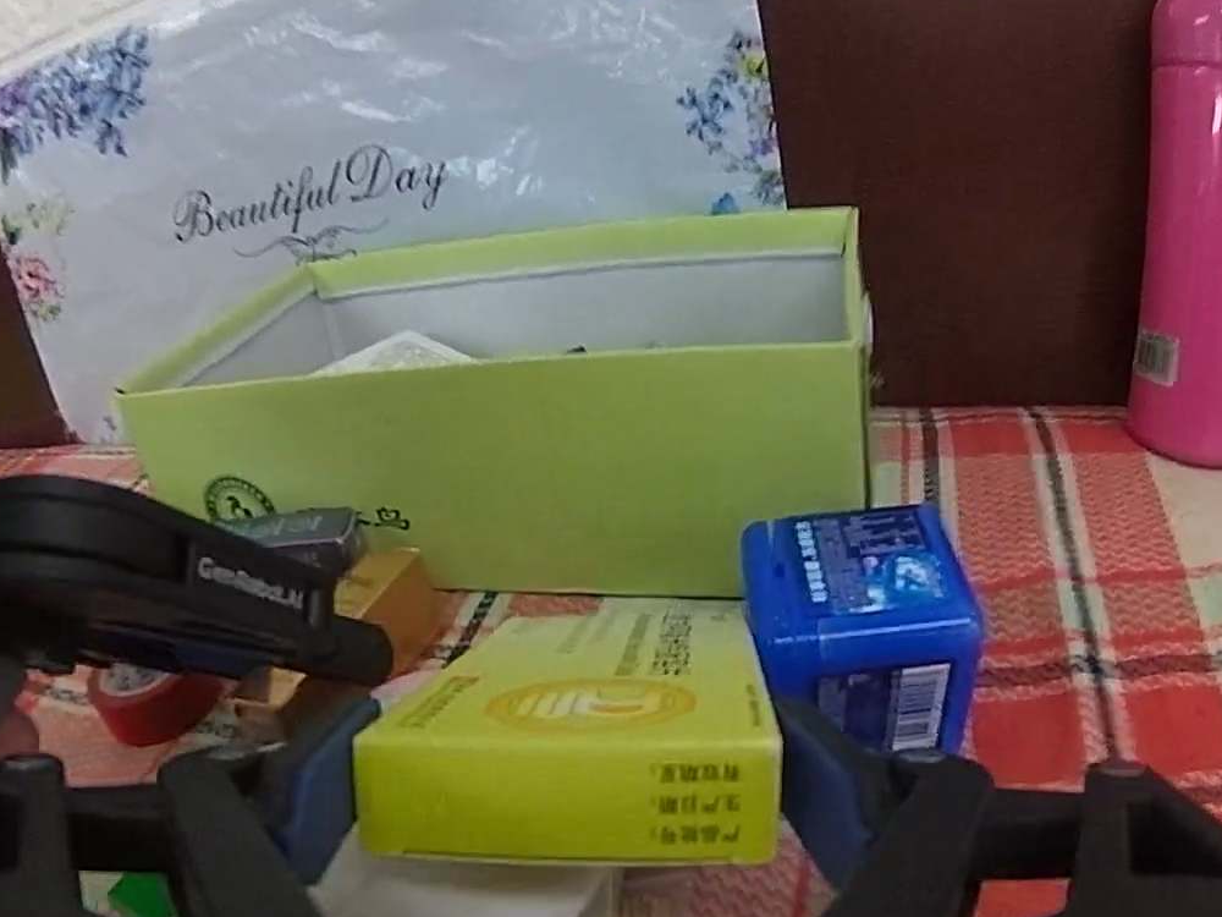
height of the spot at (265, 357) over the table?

2.4 inches

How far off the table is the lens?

7.6 inches

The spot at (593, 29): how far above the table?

6.9 inches

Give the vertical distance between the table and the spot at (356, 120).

6.1 inches

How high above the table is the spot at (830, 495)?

1.6 inches

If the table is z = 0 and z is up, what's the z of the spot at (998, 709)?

0.0 inches

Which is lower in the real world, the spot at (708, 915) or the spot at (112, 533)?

The spot at (708, 915)

